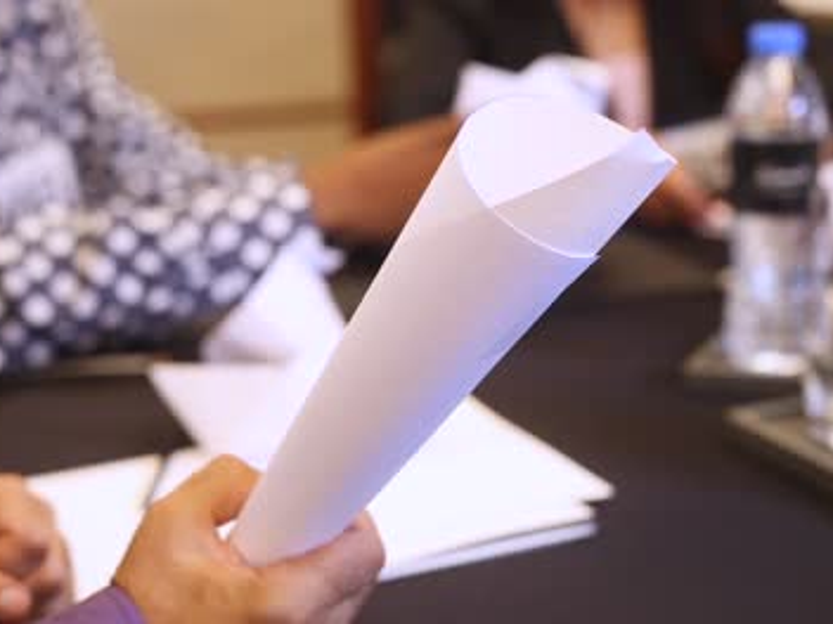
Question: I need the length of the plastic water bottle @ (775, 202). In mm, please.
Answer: Best guess, 205 millimetres.

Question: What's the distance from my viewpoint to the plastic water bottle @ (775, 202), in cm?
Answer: 104.9 centimetres, roughly.

